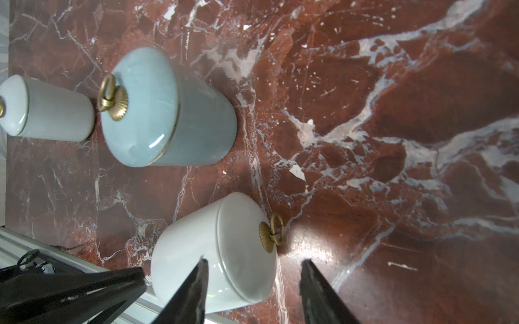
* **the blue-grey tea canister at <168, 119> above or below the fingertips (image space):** Above.
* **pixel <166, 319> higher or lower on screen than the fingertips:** Lower.
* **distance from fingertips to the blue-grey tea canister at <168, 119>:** 9.6cm.
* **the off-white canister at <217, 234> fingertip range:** 3.3cm.
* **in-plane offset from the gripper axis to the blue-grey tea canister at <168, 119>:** Left by 5.5cm; up by 5.9cm.
